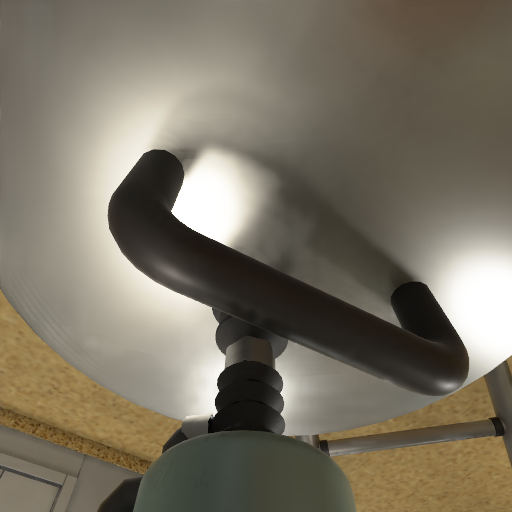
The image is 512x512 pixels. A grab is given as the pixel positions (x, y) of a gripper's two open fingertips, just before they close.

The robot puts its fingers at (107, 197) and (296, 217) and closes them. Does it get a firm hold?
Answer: No

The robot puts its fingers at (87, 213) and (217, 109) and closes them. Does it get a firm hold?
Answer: Yes

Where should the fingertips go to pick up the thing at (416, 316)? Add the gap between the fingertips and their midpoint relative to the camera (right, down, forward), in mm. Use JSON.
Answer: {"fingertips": [[358, 371], [405, 187]], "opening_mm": 59, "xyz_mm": [33, 10, 109]}

